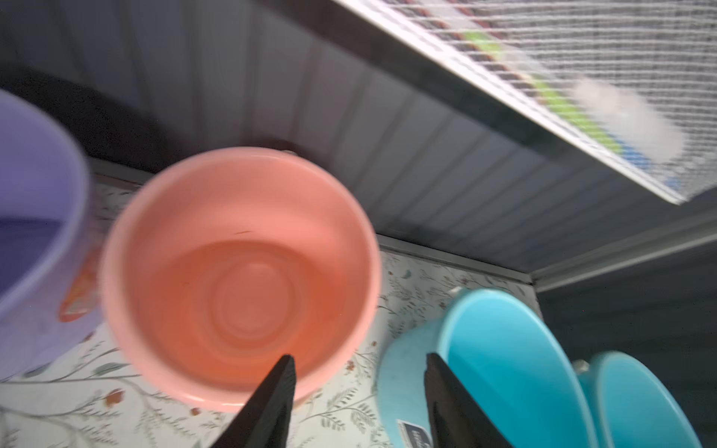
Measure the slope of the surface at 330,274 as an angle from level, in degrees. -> 88
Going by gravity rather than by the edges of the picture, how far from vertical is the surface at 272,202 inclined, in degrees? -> 6
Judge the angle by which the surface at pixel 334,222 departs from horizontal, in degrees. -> 81
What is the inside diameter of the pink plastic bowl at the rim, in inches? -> 7.5
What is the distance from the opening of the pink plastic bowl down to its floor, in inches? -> 7.4
